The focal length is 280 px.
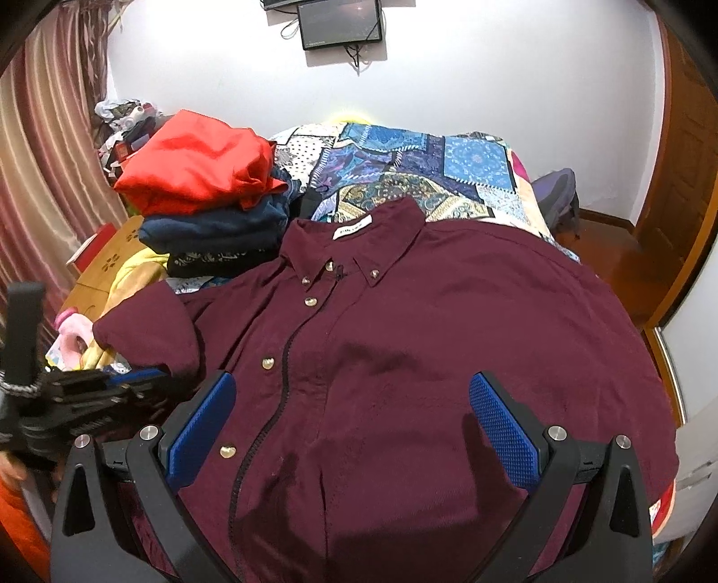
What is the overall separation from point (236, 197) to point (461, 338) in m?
0.318

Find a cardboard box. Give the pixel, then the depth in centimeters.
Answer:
[112, 265], 60.8 centimeters

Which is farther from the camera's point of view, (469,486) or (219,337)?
(219,337)

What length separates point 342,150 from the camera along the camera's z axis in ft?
2.066

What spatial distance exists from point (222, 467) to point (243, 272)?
1.125 ft

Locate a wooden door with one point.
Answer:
(673,180)

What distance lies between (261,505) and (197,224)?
1.168 feet

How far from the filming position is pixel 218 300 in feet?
1.206

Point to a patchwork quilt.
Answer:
(404,166)

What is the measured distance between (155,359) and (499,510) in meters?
0.308

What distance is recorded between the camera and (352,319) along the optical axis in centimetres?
22.9

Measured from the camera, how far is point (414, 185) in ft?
1.389

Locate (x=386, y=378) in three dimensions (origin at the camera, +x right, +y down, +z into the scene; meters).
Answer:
(0.024, 0.053, 0.173)

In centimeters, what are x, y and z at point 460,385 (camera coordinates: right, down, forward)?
(6.6, 5.2, 14.9)

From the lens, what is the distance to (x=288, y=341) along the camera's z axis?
0.227m

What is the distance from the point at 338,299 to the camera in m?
0.284

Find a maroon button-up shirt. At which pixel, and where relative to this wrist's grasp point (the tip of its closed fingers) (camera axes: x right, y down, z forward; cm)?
(426,337), offset (5.3, -0.8, 5.7)

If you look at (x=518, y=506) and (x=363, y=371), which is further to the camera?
(x=363, y=371)

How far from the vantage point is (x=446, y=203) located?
34.3 centimetres

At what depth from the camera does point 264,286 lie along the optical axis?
36.7 centimetres

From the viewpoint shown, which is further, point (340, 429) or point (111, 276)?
point (111, 276)
